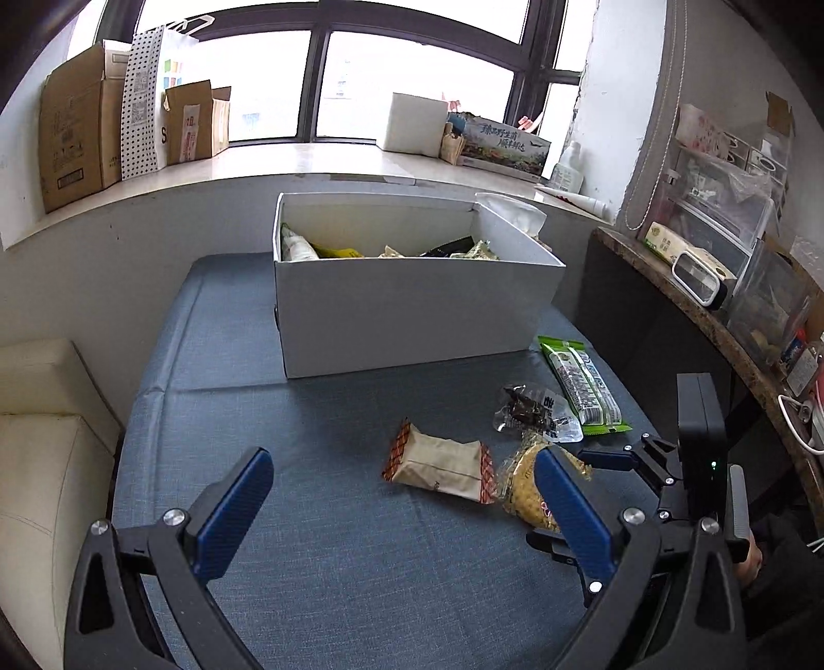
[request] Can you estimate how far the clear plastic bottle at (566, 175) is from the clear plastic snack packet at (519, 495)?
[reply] My estimate is 0.859 m.
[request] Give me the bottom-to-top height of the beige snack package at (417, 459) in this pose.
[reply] I'd say 0.019 m.
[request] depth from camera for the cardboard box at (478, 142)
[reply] It's 0.701 m away.
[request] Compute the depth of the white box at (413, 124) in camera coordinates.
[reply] The depth is 0.689 m.
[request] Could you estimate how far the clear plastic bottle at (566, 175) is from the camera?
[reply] About 0.696 m.
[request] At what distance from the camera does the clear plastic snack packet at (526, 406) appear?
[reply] It's roughly 0.288 m from the lens.
